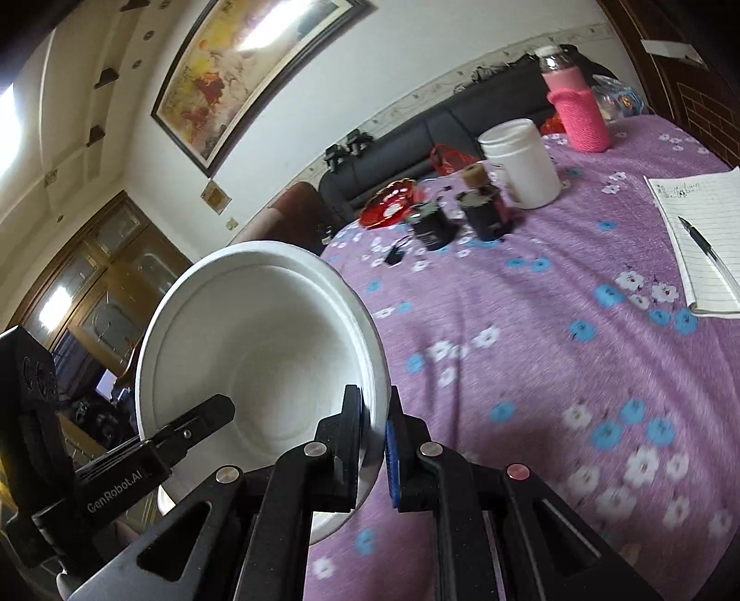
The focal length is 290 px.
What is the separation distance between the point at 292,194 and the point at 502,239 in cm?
171.9

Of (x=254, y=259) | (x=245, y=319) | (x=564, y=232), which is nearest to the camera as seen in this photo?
(x=254, y=259)

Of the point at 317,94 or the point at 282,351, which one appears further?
the point at 317,94

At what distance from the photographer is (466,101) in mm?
998

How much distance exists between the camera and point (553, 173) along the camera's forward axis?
0.903ft

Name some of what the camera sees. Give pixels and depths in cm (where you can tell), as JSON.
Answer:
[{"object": "pink-sleeved bottle", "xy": [578, 116]}, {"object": "pen", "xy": [703, 241]}, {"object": "white tub", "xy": [523, 162], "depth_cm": 26.8}]

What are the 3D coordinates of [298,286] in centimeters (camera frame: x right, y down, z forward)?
(-3.6, -1.7, 14.8)

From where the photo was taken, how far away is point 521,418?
0.575 ft

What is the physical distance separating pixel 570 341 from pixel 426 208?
0.28m

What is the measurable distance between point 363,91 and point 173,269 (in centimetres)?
282.7

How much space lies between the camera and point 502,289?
0.27 m

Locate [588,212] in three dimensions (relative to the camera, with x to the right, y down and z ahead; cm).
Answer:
(26.1, -12.5, 24.0)

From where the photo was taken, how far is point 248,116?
150.4 cm

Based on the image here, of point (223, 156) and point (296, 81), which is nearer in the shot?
point (296, 81)

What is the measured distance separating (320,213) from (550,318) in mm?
1757

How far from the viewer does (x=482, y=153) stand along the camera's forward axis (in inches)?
43.32

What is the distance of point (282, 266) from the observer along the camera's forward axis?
141 mm

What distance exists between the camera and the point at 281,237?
1.59m
